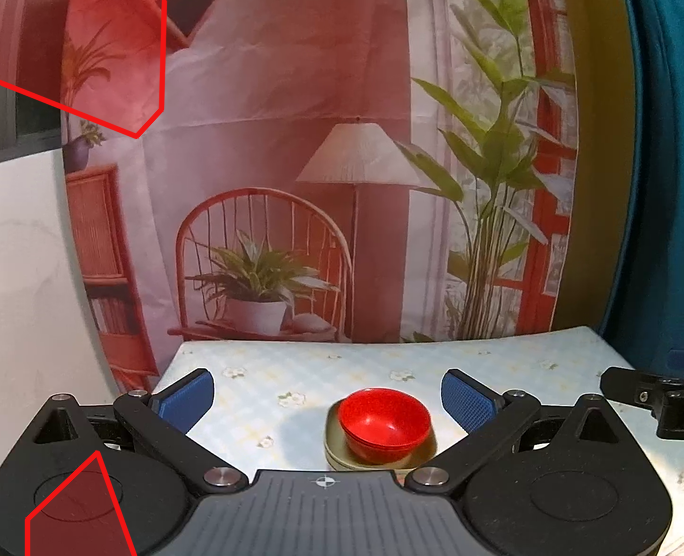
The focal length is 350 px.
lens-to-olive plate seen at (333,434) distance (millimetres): 436
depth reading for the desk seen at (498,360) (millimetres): 651
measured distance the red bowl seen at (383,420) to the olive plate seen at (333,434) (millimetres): 74
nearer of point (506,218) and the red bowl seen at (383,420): red bowl seen at (383,420)
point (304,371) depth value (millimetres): 635
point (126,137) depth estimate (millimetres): 653
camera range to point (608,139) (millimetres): 641
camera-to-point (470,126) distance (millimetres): 632
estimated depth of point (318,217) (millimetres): 715
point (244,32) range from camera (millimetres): 575
